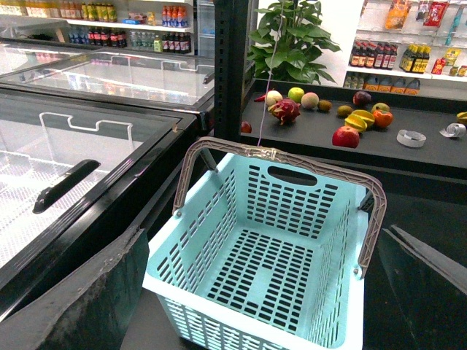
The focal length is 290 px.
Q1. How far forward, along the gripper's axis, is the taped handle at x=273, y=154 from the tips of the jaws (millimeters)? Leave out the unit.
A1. 275

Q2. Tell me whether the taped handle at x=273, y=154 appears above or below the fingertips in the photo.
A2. above

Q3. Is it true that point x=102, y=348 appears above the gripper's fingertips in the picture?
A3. no

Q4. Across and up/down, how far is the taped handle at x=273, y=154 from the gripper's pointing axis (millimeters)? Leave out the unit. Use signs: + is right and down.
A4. +44, +100

